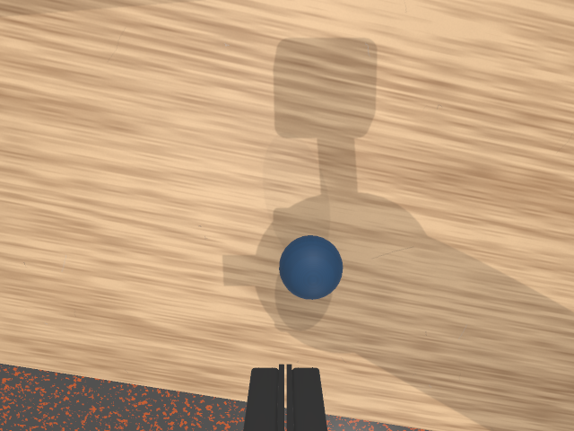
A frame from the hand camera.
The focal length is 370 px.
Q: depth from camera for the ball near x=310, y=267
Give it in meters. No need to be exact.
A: 0.17 m
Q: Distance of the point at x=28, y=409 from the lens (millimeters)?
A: 222 mm
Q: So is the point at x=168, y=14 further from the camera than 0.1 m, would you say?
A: yes
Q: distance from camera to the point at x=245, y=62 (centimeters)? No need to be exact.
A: 17 cm
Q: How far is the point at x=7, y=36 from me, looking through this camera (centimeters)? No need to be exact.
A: 17 cm
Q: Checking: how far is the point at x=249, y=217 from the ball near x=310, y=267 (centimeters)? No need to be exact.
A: 5 cm
